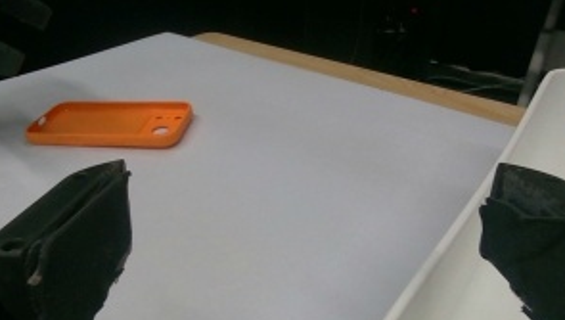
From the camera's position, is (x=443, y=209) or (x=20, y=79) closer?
(x=443, y=209)

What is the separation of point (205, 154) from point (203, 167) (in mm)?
21

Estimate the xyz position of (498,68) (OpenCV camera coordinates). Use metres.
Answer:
(1.048, -0.447, 2.063)

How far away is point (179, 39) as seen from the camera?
26.11 inches

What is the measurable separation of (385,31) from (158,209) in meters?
1.72

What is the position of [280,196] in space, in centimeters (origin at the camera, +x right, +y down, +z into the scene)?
(-0.2, 2.8, 31.7)

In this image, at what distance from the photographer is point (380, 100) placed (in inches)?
18.21

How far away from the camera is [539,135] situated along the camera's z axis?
278mm

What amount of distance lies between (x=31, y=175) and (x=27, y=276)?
1.090ft

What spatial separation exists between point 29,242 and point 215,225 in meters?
0.23

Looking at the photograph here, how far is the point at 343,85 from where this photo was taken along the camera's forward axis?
1.646 feet

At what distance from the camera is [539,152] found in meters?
0.29

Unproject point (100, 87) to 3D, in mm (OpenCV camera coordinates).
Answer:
(-222, -89, 497)

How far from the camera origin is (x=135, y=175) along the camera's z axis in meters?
0.34

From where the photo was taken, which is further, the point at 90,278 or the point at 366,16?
the point at 366,16

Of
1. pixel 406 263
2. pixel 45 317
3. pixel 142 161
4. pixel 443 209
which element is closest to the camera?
pixel 45 317

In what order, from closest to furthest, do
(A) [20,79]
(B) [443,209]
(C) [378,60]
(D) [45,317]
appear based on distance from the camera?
(D) [45,317] < (B) [443,209] < (A) [20,79] < (C) [378,60]

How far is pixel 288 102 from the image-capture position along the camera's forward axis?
46.0 cm

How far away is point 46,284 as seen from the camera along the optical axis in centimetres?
6.1

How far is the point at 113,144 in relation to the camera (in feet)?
1.23

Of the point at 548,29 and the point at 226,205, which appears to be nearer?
the point at 226,205

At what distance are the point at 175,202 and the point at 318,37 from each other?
142.9 centimetres

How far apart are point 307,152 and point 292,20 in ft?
4.31
